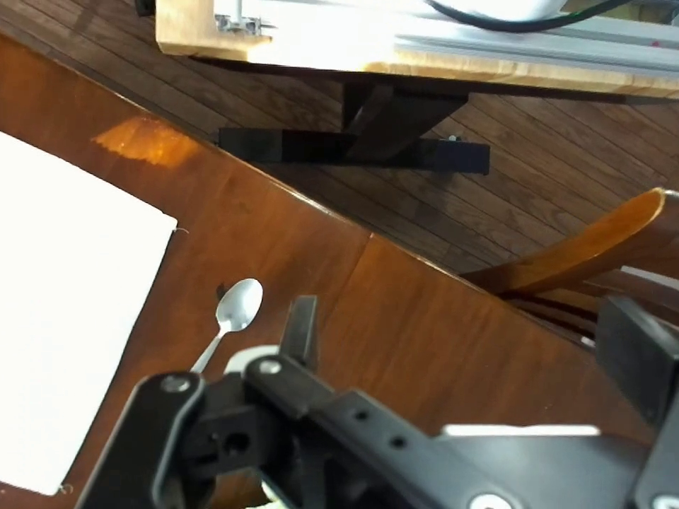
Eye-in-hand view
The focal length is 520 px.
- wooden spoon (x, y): not in view
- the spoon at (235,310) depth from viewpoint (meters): 0.5
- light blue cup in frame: no
